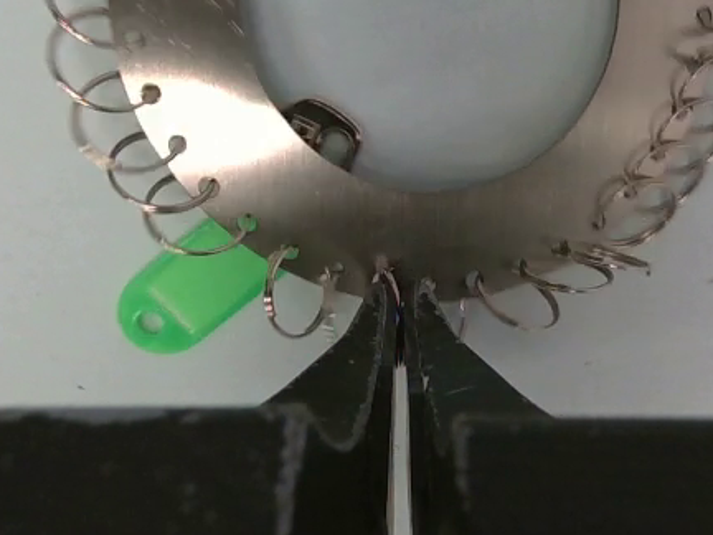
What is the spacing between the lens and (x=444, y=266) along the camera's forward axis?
15.5cm

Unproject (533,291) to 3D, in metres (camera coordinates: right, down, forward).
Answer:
(0.047, 0.006, 0.167)

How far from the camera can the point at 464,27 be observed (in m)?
0.147

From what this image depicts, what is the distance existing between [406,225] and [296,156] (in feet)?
0.099

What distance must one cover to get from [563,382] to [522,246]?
4.7 centimetres

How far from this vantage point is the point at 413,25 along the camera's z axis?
0.479 ft

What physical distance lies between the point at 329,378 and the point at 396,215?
0.220ft

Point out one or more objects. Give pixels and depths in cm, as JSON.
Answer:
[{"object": "green-tagged key", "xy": [185, 301], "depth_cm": 15.5}]

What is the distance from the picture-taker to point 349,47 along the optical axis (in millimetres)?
146

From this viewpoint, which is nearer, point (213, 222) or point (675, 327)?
point (213, 222)

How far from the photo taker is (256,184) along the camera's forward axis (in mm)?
147

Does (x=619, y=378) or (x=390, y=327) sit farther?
(x=619, y=378)

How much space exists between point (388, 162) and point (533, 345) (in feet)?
0.212

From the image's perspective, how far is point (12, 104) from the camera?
147 millimetres

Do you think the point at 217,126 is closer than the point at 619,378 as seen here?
Yes

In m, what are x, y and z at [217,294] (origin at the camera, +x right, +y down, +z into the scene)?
(-0.032, 0.006, 0.155)

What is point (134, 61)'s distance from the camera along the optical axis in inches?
5.46

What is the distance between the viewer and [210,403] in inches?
7.06
